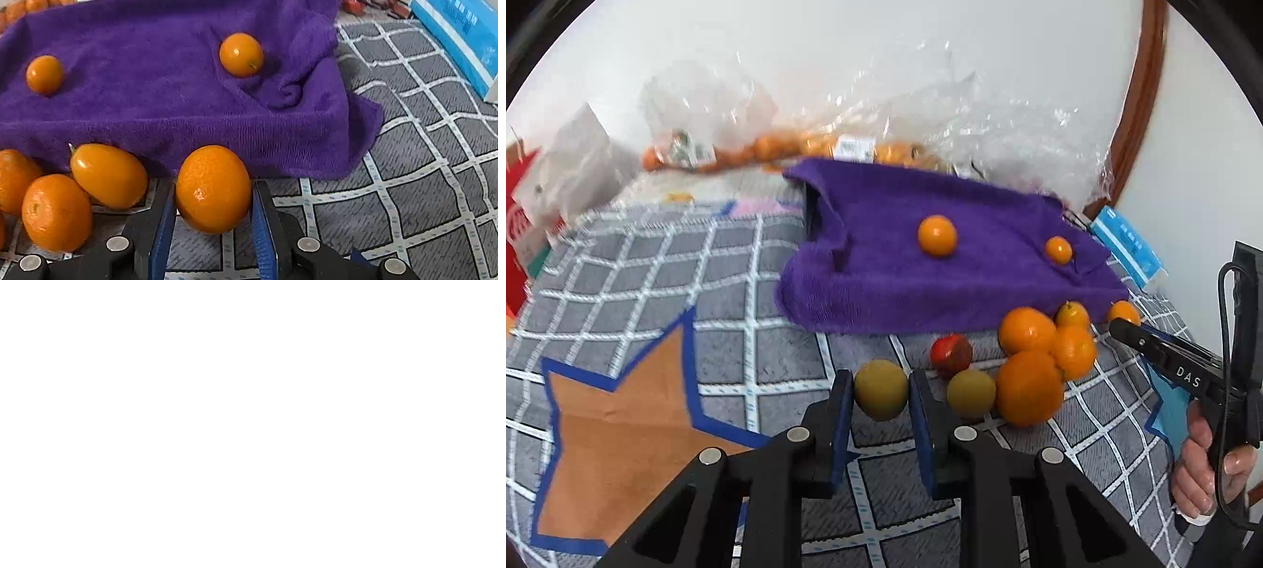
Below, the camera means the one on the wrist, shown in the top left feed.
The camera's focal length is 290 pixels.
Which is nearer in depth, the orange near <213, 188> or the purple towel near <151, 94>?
the orange
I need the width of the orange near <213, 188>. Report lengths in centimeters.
~2.9 cm
